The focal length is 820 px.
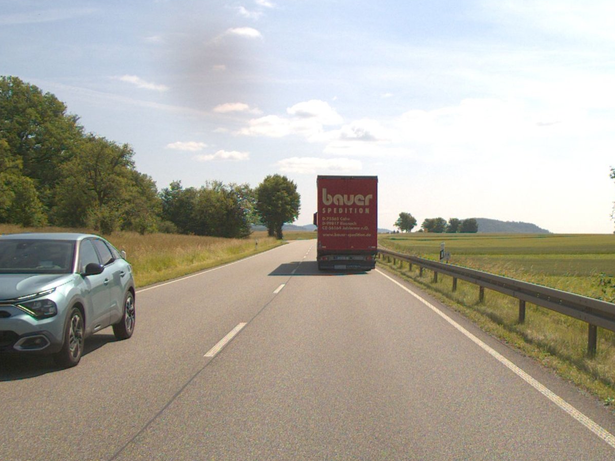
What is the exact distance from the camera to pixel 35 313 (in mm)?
10744

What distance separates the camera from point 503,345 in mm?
11735

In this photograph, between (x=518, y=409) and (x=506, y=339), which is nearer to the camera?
(x=518, y=409)

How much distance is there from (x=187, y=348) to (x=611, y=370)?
565 cm

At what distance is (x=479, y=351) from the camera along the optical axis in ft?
36.1

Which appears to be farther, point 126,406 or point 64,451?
point 126,406

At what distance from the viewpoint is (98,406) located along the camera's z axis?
24.7 feet

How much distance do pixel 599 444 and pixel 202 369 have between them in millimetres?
4953

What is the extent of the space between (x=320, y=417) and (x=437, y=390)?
5.46ft

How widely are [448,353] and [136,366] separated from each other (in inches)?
158

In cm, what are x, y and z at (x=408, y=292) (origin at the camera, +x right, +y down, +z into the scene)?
(286, 167, 2312)

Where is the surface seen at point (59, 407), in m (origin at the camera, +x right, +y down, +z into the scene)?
(-2.23, 1.53, 7.59)

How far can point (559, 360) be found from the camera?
10.0 metres

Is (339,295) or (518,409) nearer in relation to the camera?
(518,409)

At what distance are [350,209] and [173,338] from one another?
21.7 metres

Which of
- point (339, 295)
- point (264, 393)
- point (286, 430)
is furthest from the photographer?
point (339, 295)

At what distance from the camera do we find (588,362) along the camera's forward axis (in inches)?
381

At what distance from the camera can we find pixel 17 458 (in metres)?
5.86

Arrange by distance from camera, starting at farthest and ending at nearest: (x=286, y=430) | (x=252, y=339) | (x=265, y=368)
(x=252, y=339) → (x=265, y=368) → (x=286, y=430)

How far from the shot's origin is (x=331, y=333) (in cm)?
1321

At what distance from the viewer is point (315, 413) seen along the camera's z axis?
23.7ft

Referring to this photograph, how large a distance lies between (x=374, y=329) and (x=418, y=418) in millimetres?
6693

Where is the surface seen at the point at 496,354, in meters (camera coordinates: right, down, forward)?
(2.51, 1.57, 10.78)
